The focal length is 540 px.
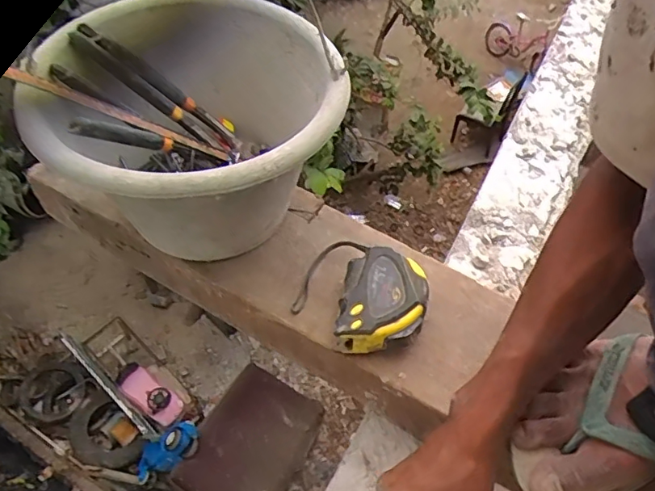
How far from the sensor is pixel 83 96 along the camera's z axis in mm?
442

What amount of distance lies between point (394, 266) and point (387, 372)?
0.093 m

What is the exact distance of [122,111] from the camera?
462mm

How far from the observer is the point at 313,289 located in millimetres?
516

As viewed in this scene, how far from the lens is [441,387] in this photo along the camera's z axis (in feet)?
1.545

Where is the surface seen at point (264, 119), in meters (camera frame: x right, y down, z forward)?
(-0.080, -0.161, 0.690)

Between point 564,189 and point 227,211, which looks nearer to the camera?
point 227,211

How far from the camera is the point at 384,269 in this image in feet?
1.570

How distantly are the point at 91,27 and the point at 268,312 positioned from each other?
0.989 feet

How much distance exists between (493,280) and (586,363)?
188 mm

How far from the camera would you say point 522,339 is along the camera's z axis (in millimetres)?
405

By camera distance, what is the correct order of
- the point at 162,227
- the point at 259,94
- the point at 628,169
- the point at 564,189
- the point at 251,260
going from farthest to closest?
the point at 564,189, the point at 259,94, the point at 251,260, the point at 162,227, the point at 628,169

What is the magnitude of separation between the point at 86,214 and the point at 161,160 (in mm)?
107

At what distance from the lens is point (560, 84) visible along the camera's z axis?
2.705 feet

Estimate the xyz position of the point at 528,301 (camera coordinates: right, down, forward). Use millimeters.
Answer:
(156, 44, 418)

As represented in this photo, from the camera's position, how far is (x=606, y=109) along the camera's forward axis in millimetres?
337

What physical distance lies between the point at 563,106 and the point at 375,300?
53.1 centimetres

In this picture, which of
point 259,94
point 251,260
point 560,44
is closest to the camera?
point 251,260

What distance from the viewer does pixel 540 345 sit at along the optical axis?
15.78 inches

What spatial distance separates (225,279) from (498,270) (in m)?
0.318

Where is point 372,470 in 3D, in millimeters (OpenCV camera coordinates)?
(42, 209, 507)

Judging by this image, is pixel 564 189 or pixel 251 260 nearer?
pixel 251 260
